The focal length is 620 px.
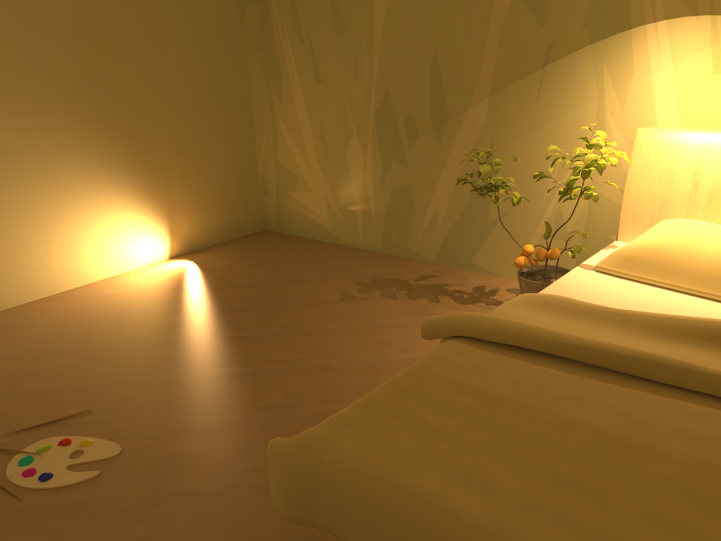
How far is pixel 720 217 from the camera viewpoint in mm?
2669

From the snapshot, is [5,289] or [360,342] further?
[5,289]

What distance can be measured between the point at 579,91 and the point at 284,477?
8.13 ft

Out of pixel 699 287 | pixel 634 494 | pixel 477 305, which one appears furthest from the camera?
pixel 477 305

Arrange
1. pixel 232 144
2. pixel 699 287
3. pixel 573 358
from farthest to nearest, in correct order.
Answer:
pixel 232 144
pixel 699 287
pixel 573 358

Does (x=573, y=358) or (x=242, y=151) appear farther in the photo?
(x=242, y=151)

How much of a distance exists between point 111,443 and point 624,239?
93.7 inches

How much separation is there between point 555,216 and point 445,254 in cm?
78

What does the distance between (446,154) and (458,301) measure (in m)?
0.92

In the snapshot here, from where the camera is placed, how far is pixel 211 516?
1.87m

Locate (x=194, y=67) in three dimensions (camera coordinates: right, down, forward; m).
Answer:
(-1.14, -1.39, 4.28)

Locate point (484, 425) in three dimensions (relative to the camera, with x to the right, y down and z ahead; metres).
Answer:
(0.30, 0.37, 1.50)

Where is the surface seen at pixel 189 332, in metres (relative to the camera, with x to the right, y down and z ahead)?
(-0.86, 0.32, 3.16)

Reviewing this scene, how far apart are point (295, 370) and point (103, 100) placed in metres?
2.26

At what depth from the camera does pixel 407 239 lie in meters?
4.08

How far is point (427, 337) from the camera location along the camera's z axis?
6.65 ft

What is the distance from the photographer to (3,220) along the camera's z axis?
352 centimetres

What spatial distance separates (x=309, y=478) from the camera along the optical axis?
141 centimetres

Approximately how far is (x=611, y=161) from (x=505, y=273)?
45.7 inches

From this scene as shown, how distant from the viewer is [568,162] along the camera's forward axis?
2.77 metres

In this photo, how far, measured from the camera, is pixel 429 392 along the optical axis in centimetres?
166

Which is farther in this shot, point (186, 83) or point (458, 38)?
point (186, 83)

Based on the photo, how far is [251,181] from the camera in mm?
4824
